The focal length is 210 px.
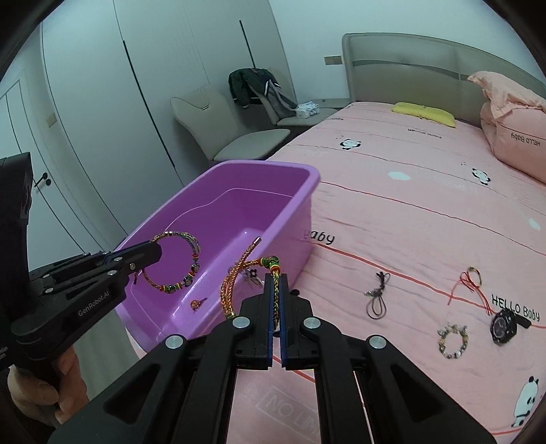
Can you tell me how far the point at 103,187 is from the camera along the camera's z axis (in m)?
0.892

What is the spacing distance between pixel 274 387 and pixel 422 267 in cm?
35.3

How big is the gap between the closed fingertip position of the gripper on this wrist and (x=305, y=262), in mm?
296

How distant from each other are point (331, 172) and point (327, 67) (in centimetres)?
161.4

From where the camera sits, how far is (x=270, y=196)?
0.430m

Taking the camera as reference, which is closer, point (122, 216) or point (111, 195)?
point (111, 195)

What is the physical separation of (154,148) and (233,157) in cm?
53.3

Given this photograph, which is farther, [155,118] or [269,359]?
[155,118]

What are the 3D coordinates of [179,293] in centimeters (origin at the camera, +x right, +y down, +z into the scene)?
(-20.6, 13.2, 40.9)

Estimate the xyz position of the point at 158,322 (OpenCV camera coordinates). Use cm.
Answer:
(-23.0, 17.7, 34.4)

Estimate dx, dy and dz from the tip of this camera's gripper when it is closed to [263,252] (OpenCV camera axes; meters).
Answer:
(-0.013, -0.015, 0.094)

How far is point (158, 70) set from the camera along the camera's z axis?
0.855 meters

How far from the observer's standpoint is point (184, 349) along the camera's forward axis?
62 mm

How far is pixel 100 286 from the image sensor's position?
8.5 cm

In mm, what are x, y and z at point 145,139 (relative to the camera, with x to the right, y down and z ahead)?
(-782, -564, 1004)

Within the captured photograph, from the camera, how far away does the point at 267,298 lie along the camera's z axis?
98 millimetres

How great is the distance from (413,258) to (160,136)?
1.386 m

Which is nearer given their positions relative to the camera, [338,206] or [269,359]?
[269,359]

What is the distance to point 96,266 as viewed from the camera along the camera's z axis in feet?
0.389

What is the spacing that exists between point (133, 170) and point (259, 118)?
113.6 cm

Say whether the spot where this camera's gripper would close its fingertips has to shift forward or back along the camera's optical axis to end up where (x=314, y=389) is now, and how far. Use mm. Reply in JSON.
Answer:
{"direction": "forward", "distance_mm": 113}

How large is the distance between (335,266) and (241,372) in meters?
0.265

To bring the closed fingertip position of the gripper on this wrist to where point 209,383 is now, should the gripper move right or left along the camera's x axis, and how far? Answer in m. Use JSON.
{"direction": "left", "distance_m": 0.021}

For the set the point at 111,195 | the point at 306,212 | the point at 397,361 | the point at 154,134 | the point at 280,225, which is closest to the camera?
the point at 397,361

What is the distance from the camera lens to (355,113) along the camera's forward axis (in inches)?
44.63

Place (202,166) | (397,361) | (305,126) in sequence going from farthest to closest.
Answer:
(202,166)
(305,126)
(397,361)

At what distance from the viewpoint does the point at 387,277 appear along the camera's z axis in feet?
1.152
